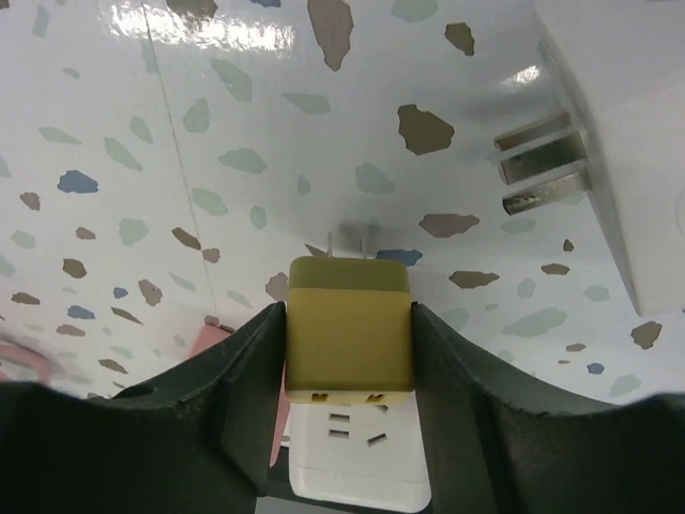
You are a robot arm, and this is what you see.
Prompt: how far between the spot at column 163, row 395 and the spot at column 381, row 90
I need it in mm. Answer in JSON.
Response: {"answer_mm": 101}

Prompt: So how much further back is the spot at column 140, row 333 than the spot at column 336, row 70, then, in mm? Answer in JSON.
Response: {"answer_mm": 122}

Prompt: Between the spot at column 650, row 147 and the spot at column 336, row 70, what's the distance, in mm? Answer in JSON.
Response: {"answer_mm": 87}

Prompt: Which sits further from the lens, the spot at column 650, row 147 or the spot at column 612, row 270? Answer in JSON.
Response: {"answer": "spot at column 612, row 270"}

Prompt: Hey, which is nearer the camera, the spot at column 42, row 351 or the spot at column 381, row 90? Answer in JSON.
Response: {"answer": "spot at column 381, row 90"}

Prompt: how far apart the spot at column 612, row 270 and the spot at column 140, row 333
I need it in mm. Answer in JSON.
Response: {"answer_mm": 243}

